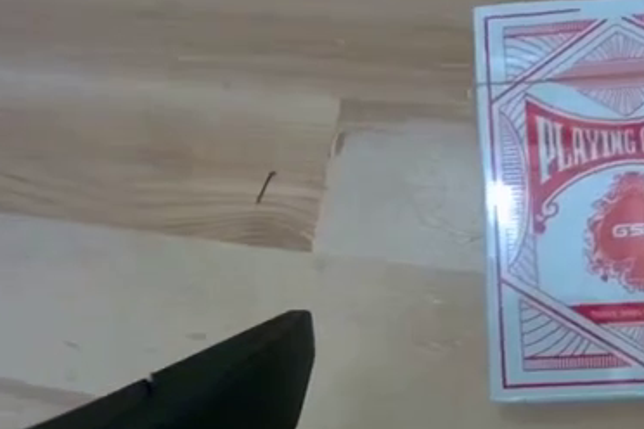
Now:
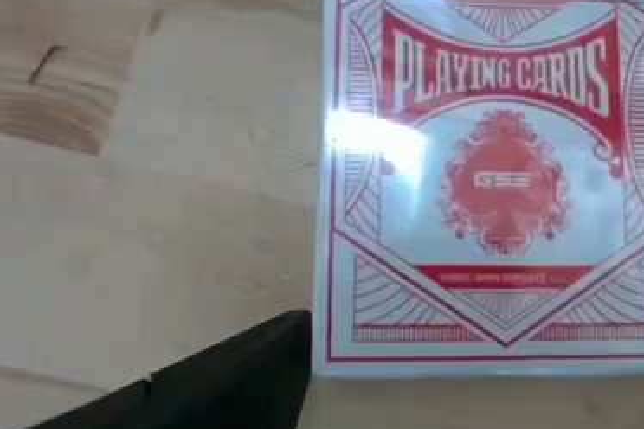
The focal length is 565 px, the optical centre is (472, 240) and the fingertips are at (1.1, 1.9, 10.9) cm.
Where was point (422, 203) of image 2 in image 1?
[570, 254]
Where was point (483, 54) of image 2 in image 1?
[611, 127]
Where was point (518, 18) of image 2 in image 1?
[637, 94]
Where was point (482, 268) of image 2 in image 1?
[626, 305]
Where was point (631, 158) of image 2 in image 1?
out of view
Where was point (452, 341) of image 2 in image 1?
[606, 368]
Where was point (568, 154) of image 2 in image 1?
out of view
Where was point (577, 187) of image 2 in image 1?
out of view
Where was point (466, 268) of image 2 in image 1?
[612, 306]
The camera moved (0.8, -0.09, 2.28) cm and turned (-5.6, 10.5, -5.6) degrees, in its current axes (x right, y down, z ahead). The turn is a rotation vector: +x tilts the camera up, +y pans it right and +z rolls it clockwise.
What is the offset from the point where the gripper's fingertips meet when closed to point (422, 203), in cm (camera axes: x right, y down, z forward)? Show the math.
Match in image 1: (570, 254)
Lens distortion: small
Corrected for the turn = (570, 254) rotated by (5.6, -10.5, 5.6) degrees = (467, 203)
Disparity in x = 467 - 422 = 45 px
Pixels from centre = 467 - 472 = -5 px
Depth = (focal length * move right - pixels from centre * move ahead) / disparity = (565 * 0.8 - (-5) * 2.28) / 45 = (452 - (-11.4)) / 45 = 463.4 / 45 = 10.3 cm
Right of the camera = (x - centre x) * depth / focal length = (422 - 472) * 10.3 / 565 = -0.9 cm
Down from the camera = (y - centre y) * depth / focal length = (203 - 240) * 10.3 / 565 = -0.7 cm
From the fingertips = (right, down, depth) - fingertips = (-0.9, -0.7, 10.3) - (1.1, 1.9, 10.9) = (-2.0, -2.6, -0.6) cm
Between the fingers? no
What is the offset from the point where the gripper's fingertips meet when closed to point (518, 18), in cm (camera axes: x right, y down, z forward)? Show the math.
Match in image 1: (637, 94)
Lens distortion: small
Corrected for the turn = (637, 94) rotated by (5.6, -10.5, 5.6) degrees = (548, 52)
Disparity in y = 52 - 18 = 34 px
Pixels from centre = 52 - 240 = -188 px
Depth = (focal length * move down - pixels from centre * move ahead) / disparity = (565 * (-0.09) - (-188) * 2.28) / 34 = (-50.85 - (-428.64)) / 34 = 377.79 / 34 = 11.1 cm
Right of the camera = (x - centre x) * depth / focal length = (518 - 472) * 11.1 / 565 = 0.9 cm
Down from the camera = (y - centre y) * depth / focal length = (18 - 240) * 11.1 / 565 = -4.4 cm
From the fingertips = (right, down, depth) - fingertips = (0.9, -4.4, 11.1) - (1.1, 1.9, 10.9) = (-0.2, -6.3, 0.2) cm
Between the fingers? no
